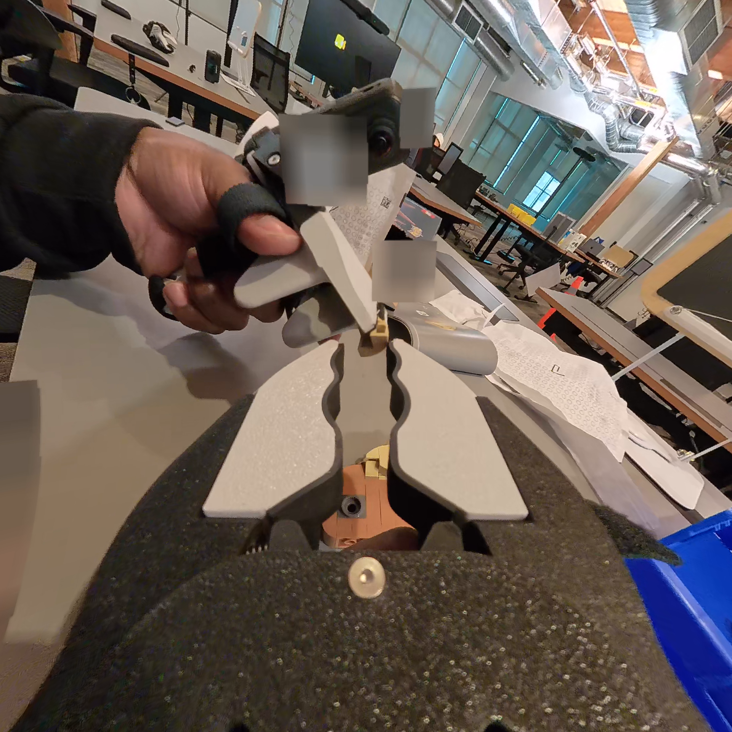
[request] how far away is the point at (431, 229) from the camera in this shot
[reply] Its depth is about 52.6 cm.
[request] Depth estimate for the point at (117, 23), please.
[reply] I'd say 150.3 cm.
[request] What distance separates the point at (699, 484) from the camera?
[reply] Maybe 44.5 cm.
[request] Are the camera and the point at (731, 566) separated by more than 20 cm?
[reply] Yes
